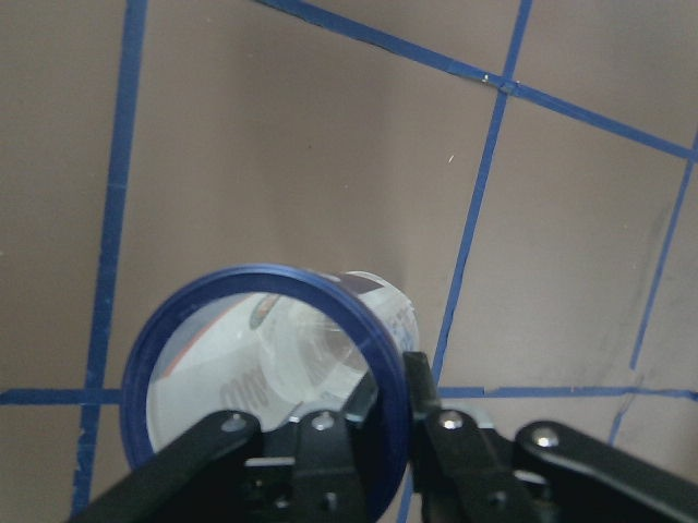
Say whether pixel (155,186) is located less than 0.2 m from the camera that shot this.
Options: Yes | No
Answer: No
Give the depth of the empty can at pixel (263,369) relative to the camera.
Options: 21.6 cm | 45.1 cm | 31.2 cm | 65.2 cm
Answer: 21.6 cm
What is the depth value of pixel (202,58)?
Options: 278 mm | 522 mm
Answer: 278 mm
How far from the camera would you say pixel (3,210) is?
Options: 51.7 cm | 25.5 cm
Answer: 25.5 cm
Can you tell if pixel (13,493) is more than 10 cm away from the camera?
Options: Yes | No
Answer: Yes
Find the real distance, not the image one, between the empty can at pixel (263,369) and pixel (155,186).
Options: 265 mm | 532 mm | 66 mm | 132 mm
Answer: 132 mm
